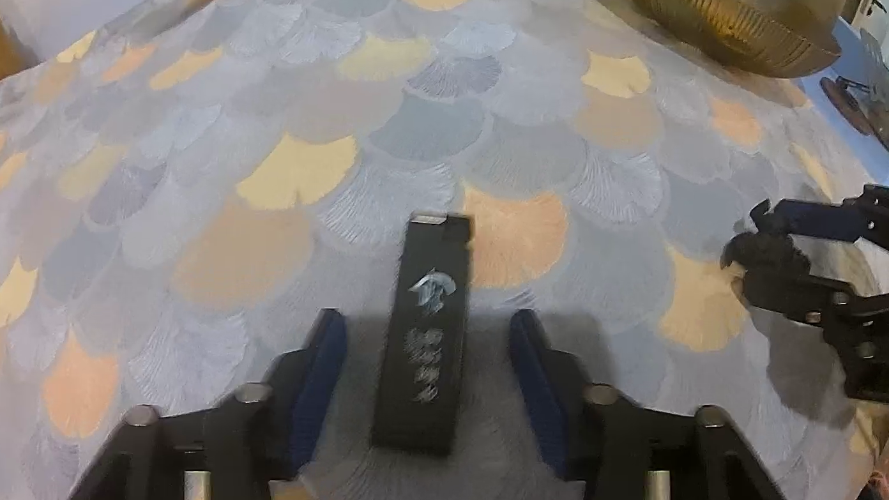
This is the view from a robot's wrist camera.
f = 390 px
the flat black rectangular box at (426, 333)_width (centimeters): 2
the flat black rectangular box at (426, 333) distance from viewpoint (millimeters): 112
